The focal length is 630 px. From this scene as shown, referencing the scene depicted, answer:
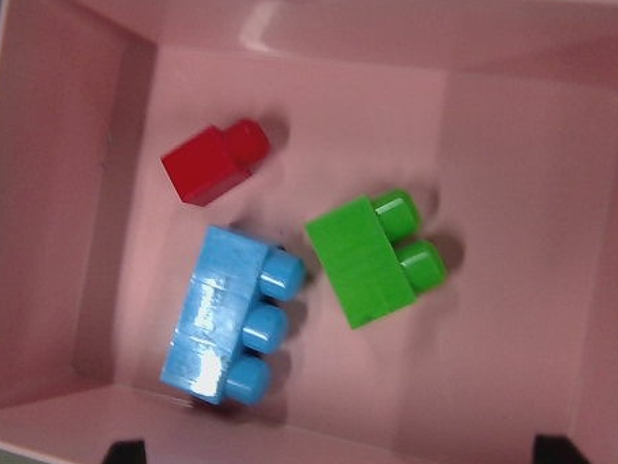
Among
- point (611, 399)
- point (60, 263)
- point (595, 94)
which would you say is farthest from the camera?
point (60, 263)

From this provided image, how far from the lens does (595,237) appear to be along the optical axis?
342 millimetres

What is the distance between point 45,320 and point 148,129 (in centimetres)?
13.3

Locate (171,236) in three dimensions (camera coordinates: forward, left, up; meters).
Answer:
(0.394, 0.086, -0.003)

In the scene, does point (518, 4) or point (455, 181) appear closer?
point (518, 4)

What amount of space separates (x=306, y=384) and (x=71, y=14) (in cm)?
24.9

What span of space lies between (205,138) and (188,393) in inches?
6.21

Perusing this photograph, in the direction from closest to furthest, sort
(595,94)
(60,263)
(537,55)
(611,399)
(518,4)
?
(518,4) < (611,399) < (537,55) < (595,94) < (60,263)

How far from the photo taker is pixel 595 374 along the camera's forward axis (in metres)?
0.320

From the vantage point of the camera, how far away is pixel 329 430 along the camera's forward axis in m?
0.373

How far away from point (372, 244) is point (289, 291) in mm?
56

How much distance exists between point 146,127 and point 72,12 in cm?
8.2

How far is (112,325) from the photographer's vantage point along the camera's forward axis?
401 millimetres

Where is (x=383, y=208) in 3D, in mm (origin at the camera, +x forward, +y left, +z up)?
(339, -40, 12)

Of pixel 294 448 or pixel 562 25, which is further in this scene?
pixel 294 448

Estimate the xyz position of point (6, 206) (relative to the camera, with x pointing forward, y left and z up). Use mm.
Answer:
(332, 161, 14)

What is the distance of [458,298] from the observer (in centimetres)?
35.8

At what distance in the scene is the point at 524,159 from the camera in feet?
1.147

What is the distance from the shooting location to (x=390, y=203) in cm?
33.9

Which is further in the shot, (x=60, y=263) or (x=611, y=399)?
(x=60, y=263)

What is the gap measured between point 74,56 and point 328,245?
0.597 feet

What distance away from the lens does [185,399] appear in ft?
1.282

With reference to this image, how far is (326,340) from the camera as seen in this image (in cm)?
37.6
